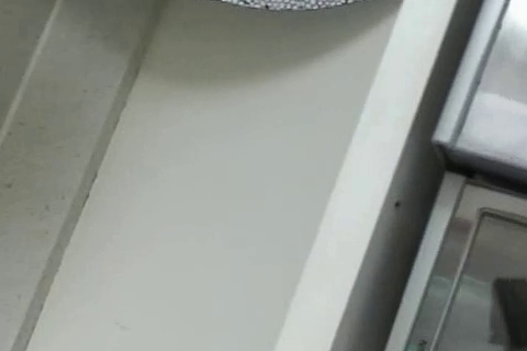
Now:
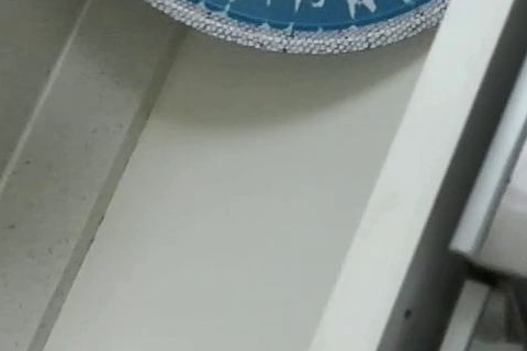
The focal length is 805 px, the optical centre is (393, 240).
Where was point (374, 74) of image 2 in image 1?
[352, 29]
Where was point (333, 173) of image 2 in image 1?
[316, 124]
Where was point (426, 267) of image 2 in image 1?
[414, 161]
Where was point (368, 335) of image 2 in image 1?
[367, 217]
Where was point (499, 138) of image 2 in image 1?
[471, 46]
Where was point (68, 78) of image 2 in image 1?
[57, 42]
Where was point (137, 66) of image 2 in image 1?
[124, 28]
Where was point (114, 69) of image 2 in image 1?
[102, 32]
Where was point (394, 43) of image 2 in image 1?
out of view
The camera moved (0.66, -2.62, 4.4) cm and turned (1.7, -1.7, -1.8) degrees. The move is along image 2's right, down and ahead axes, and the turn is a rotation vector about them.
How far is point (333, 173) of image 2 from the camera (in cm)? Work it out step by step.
Match in image 1: (316, 124)
Lens distortion: small
With the camera's turn undone = (316, 124) rotated by (-1.7, 1.7, 1.8) degrees = (344, 147)
Disparity in y = 147 - 173 = -26 px
Pixels from centre = 147 - 240 = -93 px
Depth = (focal length · move down - pixels from centre · move ahead) / disparity = (805 · (-2.62) - (-93) · 4.4) / (-26) = (-2109.1 - (-409.2)) / (-26) = -1699.9 / (-26) = 65.4 cm
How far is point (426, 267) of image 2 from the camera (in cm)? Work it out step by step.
Match in image 1: (414, 161)
Lens distortion: small
With the camera's turn undone = (414, 161) rotated by (-1.7, 1.7, 1.8) degrees = (440, 186)
Disparity in y = 186 - 267 = -81 px
Pixels from centre = 186 - 240 = -54 px
Depth = (focal length · move down - pixels from centre · move ahead) / disparity = (805 · (-2.62) - (-54) · 4.4) / (-81) = (-2109.1 - (-237.6)) / (-81) = -1871.5 / (-81) = 23.1 cm
